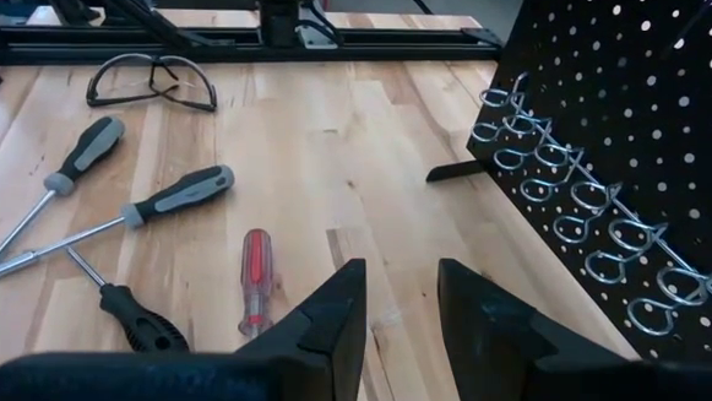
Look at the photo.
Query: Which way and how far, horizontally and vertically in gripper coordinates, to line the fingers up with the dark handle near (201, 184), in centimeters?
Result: left 16.3 cm, down 5.6 cm
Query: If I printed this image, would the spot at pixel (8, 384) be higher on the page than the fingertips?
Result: no
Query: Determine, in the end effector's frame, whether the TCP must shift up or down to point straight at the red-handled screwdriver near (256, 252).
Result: down
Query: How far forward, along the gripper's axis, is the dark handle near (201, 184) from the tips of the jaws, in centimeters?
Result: approximately 25.3 cm
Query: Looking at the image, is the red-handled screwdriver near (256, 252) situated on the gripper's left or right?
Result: left
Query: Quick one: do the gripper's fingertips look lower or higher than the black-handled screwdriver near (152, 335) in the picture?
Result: higher
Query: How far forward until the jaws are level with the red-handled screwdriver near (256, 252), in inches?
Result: approximately 7.7 in
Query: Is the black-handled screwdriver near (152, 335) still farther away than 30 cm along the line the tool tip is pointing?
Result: no
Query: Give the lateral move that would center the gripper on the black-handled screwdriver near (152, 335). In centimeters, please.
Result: left 15.6 cm
